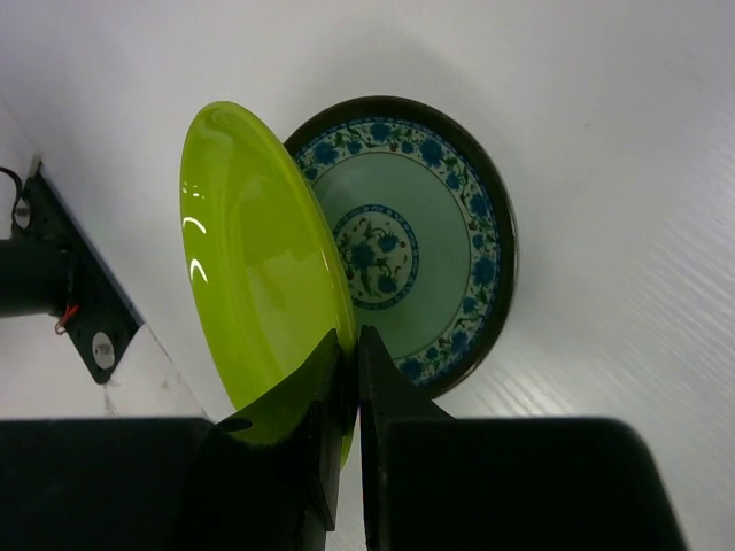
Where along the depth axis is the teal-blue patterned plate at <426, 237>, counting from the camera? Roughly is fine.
21 cm

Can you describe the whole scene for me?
Seen from above, a black gripper grasps the rim of a shiny lime green plate. Beneath it, a dark-rimmed plate with a blue floral border and a round floral centre rests on a pale surface. At the left edge there is a dark piece of equipment with a flat base and a bit of red wire.

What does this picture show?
A dark gripper holds a lime green plate tilted on edge above a plate with a blue floral pattern on a white surface.

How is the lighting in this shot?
It is rather dim and uneven, with soft shadows on the white surface and a few bright reflections.

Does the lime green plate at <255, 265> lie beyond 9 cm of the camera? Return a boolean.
True

